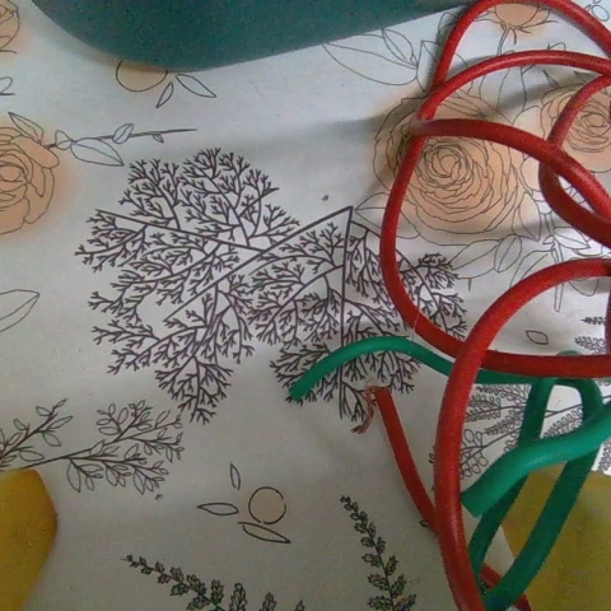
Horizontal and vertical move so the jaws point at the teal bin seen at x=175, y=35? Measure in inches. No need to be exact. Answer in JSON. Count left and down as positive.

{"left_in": 1, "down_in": -3}

